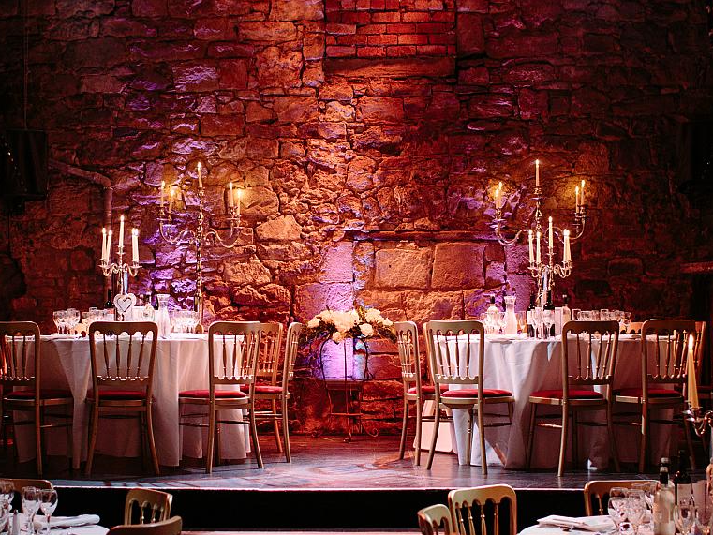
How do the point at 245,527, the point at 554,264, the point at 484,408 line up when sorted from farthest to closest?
the point at 554,264, the point at 484,408, the point at 245,527

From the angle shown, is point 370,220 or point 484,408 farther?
point 370,220

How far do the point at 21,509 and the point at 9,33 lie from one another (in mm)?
6748

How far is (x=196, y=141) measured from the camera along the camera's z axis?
9853mm

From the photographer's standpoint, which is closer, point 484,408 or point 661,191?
point 484,408

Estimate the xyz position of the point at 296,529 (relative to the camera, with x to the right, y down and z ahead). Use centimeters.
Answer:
(-33, 143, 593)

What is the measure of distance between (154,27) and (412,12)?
2334mm

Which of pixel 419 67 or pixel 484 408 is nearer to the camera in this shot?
pixel 484 408

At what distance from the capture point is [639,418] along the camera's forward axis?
711 centimetres

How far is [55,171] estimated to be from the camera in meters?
9.81

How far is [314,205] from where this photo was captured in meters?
9.82

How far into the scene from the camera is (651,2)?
9845 mm

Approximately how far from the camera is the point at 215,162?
9853mm

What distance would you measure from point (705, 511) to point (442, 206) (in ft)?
20.4

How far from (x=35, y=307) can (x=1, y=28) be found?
8.40 feet

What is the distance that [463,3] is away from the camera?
388 inches

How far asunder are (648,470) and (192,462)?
2982 mm

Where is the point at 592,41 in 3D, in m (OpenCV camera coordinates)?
(2.10, -2.01, 9.84)

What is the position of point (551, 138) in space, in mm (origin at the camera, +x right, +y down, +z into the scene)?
(1733, -1149, 9818)

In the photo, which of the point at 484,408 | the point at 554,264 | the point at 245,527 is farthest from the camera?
the point at 554,264

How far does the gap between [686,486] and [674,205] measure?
6375 millimetres

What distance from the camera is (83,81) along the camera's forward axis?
9860mm

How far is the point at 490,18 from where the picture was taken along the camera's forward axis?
32.4 ft
